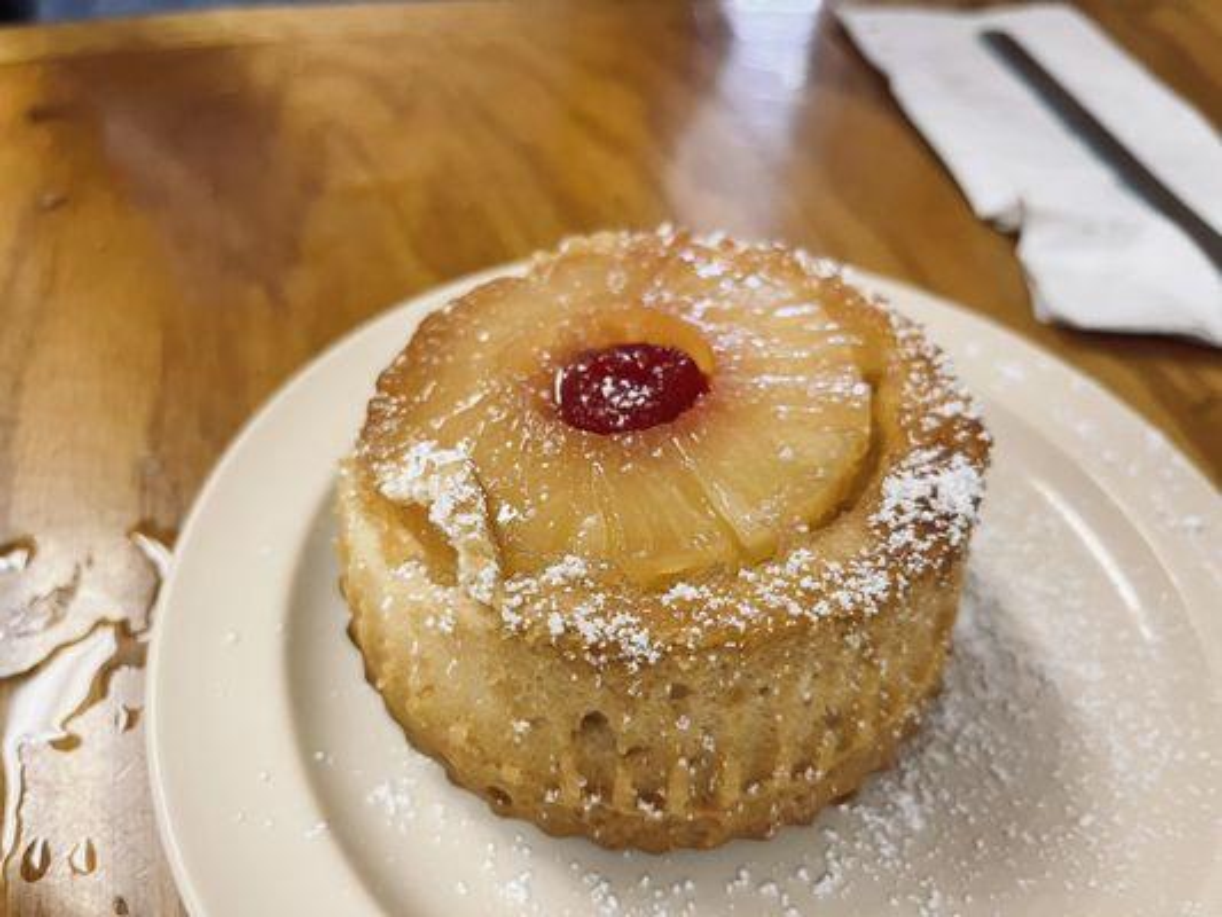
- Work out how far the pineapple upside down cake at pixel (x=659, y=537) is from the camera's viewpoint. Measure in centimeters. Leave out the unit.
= 27.4
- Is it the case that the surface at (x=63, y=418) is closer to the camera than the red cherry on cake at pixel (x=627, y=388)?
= No
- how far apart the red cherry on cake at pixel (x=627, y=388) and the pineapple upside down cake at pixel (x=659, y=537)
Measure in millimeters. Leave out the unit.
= 28
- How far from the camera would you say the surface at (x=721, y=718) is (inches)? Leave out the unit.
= 10.8
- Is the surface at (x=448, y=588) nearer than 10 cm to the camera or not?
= No
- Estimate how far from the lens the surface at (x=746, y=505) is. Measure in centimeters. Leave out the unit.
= 27.8
